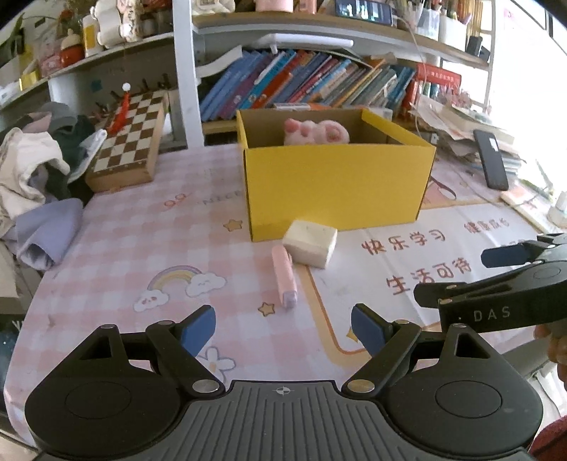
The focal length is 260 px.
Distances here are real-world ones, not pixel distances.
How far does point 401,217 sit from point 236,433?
356mm

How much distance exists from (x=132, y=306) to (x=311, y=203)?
230mm

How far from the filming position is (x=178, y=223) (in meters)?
0.35

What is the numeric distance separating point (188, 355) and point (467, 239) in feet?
1.31

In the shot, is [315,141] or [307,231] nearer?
[307,231]

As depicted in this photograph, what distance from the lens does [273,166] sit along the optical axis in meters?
0.26

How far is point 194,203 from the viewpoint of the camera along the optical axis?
394 millimetres

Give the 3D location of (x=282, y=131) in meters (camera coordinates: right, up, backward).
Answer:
(-0.004, 0.200, -0.438)

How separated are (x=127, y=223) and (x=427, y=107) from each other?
0.82 m

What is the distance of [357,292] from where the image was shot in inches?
10.32

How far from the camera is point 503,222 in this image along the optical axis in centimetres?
37.0

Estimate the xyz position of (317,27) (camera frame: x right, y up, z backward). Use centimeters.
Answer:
(8.5, 56.3, -51.2)

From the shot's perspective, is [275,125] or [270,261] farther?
[275,125]

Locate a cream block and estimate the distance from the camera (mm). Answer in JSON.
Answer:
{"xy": [310, 243], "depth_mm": 279}

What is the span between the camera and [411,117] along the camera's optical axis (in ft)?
2.28

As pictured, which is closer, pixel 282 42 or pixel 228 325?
pixel 228 325

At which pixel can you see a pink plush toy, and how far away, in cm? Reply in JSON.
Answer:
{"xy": [315, 132], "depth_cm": 39.0}

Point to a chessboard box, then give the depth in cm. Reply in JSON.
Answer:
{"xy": [129, 142], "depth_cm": 44.5}

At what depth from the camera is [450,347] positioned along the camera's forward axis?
0.07 metres

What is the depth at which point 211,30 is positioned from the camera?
1.668 feet

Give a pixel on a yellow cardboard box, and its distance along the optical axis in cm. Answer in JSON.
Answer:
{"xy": [337, 184], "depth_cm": 28.9}
